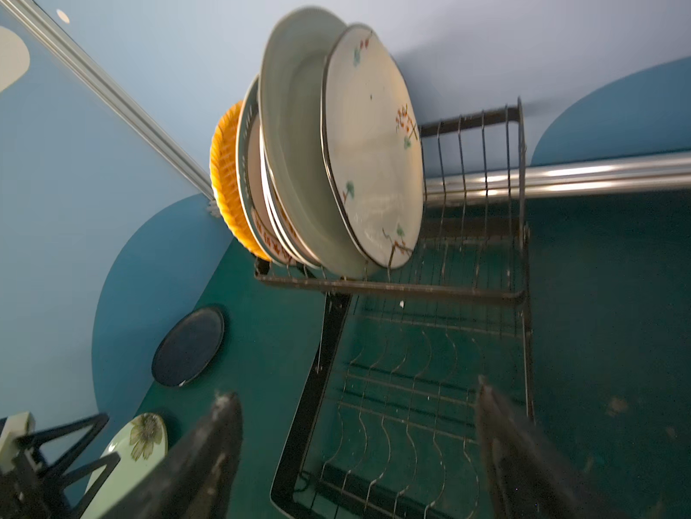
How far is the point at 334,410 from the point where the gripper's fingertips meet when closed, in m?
0.411

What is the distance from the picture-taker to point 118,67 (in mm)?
568

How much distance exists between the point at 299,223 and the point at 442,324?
32.9 centimetres

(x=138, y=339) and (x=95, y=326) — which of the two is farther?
(x=138, y=339)

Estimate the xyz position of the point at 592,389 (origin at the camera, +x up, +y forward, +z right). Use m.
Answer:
(-0.139, 0.341, 0.284)

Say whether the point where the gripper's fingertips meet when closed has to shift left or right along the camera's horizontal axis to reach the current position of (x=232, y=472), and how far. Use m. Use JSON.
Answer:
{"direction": "left", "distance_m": 0.037}

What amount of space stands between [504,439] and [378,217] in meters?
0.204

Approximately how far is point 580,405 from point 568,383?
0.074 feet

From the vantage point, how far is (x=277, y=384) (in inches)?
21.36

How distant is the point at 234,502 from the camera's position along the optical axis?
18.69 inches

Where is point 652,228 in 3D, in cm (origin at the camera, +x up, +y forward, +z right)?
(4.0, 38.4, 41.4)

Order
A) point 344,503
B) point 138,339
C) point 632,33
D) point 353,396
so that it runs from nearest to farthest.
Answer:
point 632,33 < point 344,503 < point 353,396 < point 138,339

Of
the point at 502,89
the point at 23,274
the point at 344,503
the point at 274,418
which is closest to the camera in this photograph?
the point at 502,89

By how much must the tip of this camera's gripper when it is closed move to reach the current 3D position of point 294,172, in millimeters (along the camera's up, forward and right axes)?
(103, 109, -37)

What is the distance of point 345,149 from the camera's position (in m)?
0.220

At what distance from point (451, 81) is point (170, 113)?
590 millimetres

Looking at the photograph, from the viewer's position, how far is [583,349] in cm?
36.2

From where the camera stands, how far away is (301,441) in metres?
0.426

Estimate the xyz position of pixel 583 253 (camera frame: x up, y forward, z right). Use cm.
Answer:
(0.9, 41.0, 34.0)

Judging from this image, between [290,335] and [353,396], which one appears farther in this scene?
[290,335]

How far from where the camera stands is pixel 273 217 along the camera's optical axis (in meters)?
0.240

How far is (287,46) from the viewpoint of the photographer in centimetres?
19.8

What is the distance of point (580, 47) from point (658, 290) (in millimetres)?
287

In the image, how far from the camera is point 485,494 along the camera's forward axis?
343mm

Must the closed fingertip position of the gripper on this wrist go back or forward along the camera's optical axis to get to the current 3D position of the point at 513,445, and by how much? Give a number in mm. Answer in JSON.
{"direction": "back", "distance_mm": 27}

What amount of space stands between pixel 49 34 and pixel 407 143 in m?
0.711
